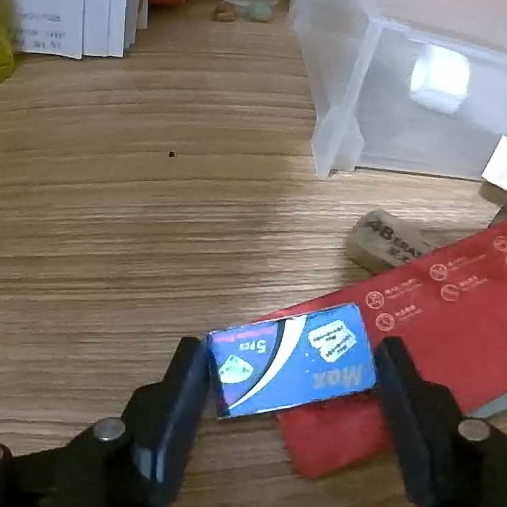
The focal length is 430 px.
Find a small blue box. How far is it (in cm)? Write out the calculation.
Pixel: (310, 357)
Edge pixels: (216, 376), (369, 345)
Apparent span = √((369 - 216)² + (376 - 345)²) = 156 px
True span ≈ 4.4 cm
Distance from the camera = focal length × true span / apparent span = 430 × 4.4 / 156 = 12.1 cm
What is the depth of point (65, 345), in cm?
12.0
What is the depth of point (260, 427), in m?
0.119
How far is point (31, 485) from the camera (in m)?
0.061
